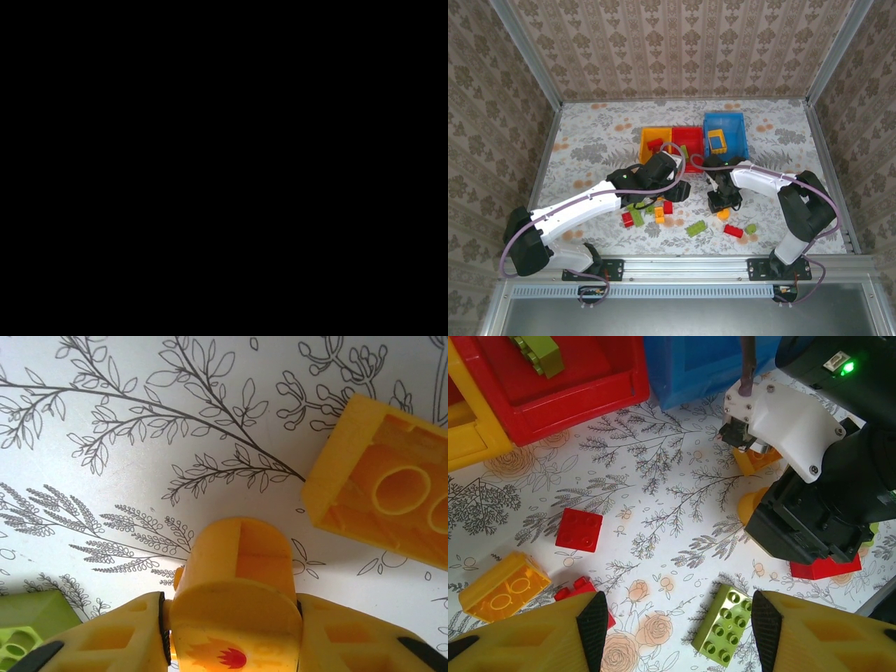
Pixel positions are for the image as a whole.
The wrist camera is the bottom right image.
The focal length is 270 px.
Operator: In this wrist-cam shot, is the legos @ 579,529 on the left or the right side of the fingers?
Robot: Confirmed: left.
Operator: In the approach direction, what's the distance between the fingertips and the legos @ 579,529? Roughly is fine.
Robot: Roughly 12 cm.
